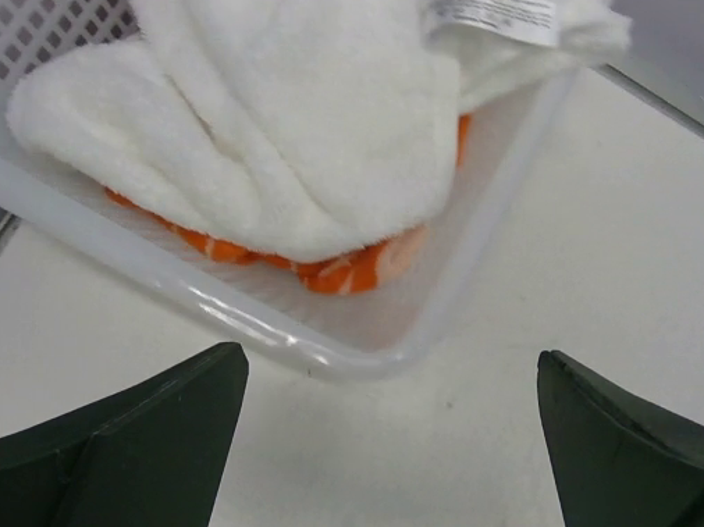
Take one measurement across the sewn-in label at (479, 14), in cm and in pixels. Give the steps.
True span ≈ 6.7 cm
Endpoints: (423, 10), (556, 20)
Apparent span = √((556 − 423)² + (20 − 10)²) = 133 px
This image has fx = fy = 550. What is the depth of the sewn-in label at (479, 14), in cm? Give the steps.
Depth = focal length × true span ÷ apparent span = 550 × 6.7 ÷ 133 = 27.7 cm
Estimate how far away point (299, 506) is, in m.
0.34
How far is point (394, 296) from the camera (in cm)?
30.5
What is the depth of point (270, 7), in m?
0.27
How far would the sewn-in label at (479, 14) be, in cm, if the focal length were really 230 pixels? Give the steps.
Depth = focal length × true span ÷ apparent span = 230 × 6.7 ÷ 133 = 11.6 cm
